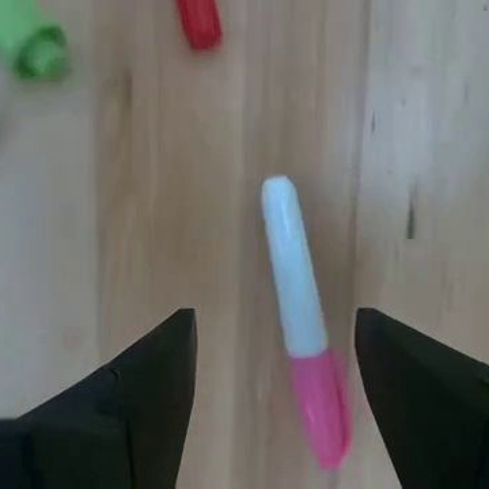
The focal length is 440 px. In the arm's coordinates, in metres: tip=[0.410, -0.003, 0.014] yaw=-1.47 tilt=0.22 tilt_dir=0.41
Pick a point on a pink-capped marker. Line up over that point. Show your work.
Pink-capped marker: pixel (299, 326)
Spot straight below the gripper: (274, 305)
Offset right in the image ≈ 0.006 m
Offset up in the image ≈ -0.006 m
Image right, in the arm's axes = (cos(yaw), sin(yaw)) = (cos(-1.47), sin(-1.47)) = (0.101, -0.995)
Image up, in the arm's axes = (-sin(yaw), cos(yaw)) = (0.995, 0.101)
Move = offset right × image right + offset up × image up = 0.006 × (0.101, -0.995) + (-0.006) × (0.995, 0.101) = (-0.005, -0.007) m
Goal = tip + move = (0.410, -0.003) + (-0.005, -0.007) = (0.405, -0.010) m
Distance to move = √((-0.005)² + (-0.007)²) = 0.009 m
Lined up already (within 0.02 m)? 0.009 < 0.02, so yes
